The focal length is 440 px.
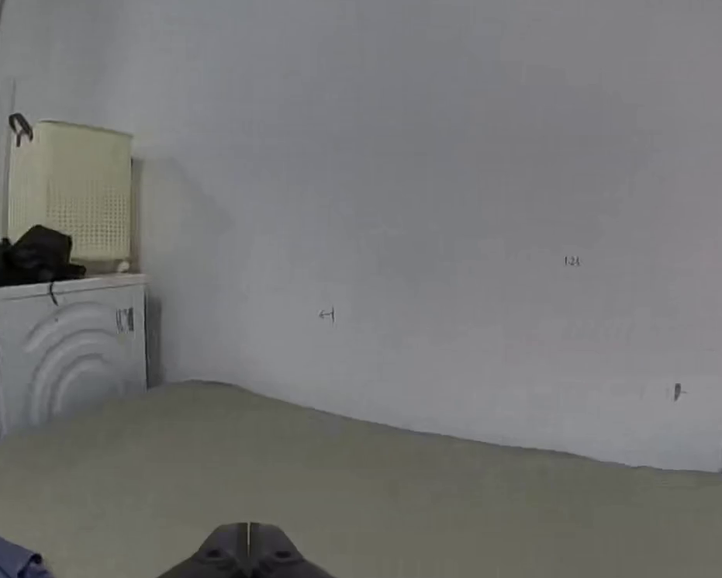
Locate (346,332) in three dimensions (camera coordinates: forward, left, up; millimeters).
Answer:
(1217, 39, -119)

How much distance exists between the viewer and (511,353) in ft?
3.558

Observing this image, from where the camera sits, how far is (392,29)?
112.7 cm

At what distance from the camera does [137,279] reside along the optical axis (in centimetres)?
125.9

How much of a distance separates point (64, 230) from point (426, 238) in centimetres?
104.1

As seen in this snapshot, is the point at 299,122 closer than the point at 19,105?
Yes

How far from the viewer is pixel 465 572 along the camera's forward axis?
20.88 inches

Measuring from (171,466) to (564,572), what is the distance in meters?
0.708

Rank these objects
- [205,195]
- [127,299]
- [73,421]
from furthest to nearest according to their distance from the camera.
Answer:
[205,195]
[127,299]
[73,421]

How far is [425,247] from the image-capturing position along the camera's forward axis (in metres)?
1.144

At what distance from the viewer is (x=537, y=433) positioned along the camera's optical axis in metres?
1.062

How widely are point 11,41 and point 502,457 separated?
2435 mm

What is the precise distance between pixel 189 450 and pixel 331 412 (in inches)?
19.99

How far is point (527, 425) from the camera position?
1.069 metres

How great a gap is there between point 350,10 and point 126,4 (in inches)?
39.49

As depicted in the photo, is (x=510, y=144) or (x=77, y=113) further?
(x=77, y=113)

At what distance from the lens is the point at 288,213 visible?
1261mm

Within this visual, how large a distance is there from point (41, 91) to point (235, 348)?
5.117 ft

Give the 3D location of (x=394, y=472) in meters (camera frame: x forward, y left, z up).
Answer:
(0.835, -0.078, -0.362)

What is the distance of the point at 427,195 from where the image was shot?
1.137 metres

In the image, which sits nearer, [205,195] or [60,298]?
[60,298]

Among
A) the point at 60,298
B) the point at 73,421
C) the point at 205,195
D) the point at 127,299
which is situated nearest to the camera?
the point at 73,421

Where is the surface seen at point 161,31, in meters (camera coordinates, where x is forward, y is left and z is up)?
(1.367, 0.680, 0.995)
